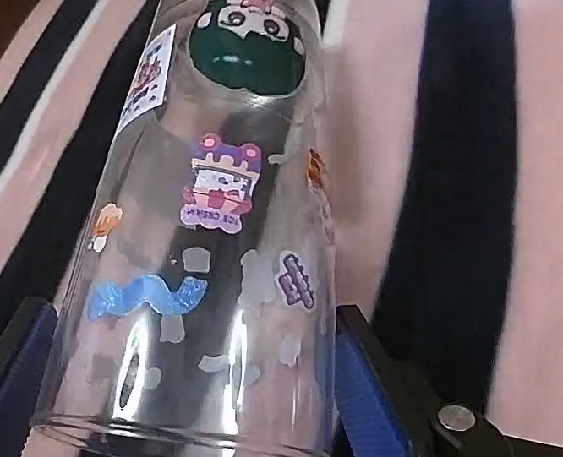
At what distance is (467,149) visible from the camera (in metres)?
0.15

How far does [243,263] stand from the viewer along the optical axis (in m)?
0.10

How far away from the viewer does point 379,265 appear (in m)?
0.14

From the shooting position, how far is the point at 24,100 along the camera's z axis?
24.1cm

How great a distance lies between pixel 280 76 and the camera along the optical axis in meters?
0.13

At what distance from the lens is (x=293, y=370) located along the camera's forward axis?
0.317 feet

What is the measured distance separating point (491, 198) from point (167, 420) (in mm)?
103

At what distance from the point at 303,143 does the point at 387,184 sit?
0.130 feet

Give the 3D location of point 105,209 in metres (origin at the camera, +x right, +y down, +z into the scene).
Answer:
(-0.038, -0.004, 0.109)

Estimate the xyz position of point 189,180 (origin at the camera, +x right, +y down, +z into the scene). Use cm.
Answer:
(-1.9, -1.0, 10.5)

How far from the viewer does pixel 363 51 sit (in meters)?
0.18

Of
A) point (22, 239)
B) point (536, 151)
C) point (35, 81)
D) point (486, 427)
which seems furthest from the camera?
point (35, 81)

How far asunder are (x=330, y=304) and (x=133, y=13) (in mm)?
195

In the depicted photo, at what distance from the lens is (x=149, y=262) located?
0.10 m

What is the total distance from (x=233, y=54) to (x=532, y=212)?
0.09 metres

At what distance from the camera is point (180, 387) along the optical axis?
86 millimetres

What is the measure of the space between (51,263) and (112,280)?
0.10 meters

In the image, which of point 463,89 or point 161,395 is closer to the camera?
point 161,395

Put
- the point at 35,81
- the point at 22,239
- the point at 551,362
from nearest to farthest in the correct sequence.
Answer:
the point at 551,362 → the point at 22,239 → the point at 35,81

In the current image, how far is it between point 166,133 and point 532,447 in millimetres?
100

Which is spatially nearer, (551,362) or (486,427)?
(486,427)

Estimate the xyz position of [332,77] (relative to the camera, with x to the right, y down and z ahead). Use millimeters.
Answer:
(19, -52, 176)
